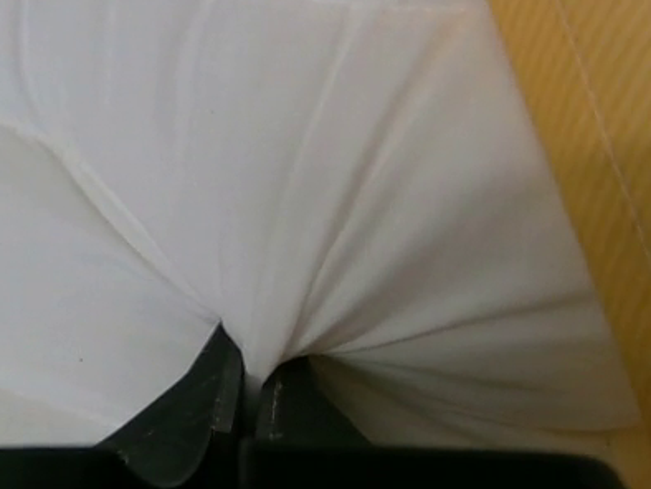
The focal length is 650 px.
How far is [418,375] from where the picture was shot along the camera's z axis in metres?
0.138

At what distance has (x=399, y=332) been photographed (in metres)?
0.136

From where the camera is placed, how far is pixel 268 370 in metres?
0.123

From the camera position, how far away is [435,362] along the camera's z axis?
0.452 feet

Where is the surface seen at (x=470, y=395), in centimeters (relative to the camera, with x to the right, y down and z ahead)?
(3.1, 3.2, 13.9)

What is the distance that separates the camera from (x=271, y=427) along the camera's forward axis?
90 mm

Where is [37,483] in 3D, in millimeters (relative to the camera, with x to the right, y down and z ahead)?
(-15, 13, 33)

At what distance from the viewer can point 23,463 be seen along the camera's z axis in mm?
33

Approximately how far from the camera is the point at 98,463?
0.039 metres

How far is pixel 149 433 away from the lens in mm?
85

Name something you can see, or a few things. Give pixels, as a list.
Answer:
- white pillow (91, 121)
